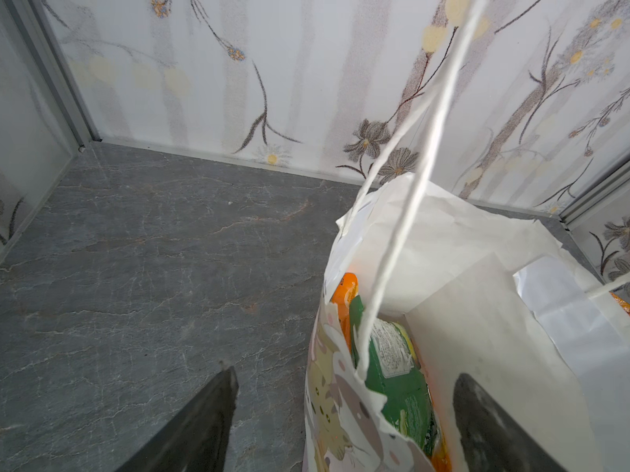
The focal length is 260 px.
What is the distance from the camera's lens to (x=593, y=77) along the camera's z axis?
453mm

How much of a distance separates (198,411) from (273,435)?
27.6cm

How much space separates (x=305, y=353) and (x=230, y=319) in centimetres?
10.7

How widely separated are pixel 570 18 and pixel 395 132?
12.65 inches

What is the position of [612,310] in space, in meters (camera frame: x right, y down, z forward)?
(0.199, 0.047, 0.155)

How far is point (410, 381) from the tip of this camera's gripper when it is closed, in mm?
169

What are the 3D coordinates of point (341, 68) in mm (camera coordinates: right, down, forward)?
(48, -267, 444)

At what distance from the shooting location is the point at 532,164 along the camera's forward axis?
60.2 cm

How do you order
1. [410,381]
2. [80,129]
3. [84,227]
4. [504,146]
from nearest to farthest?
[410,381] < [84,227] < [80,129] < [504,146]

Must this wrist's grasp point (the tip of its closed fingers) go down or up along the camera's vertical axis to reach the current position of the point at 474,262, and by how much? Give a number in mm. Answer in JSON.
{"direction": "up", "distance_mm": 27}

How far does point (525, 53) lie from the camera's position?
42.5cm

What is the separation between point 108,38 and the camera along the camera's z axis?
1.347 ft

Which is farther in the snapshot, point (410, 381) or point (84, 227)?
point (84, 227)

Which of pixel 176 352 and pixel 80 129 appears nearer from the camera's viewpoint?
pixel 176 352

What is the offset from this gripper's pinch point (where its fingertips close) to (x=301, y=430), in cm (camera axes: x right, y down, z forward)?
(-2.5, 15.8, 21.2)

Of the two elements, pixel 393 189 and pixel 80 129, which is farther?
pixel 80 129

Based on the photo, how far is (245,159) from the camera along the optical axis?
1.850 ft

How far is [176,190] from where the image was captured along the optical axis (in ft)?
1.515

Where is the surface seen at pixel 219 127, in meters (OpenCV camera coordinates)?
(-0.175, -0.190, 0.516)

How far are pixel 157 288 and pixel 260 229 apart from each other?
6.30 inches

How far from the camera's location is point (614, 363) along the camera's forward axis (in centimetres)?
15.1

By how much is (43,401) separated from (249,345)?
188 millimetres

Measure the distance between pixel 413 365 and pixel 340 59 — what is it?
438 mm

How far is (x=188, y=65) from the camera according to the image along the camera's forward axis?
438 millimetres

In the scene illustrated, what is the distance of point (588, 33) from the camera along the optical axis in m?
0.401

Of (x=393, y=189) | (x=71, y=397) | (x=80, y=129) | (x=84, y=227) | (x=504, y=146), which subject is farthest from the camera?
(x=504, y=146)

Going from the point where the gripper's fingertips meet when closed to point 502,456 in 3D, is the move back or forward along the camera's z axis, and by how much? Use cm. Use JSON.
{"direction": "back", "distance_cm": 3.3}
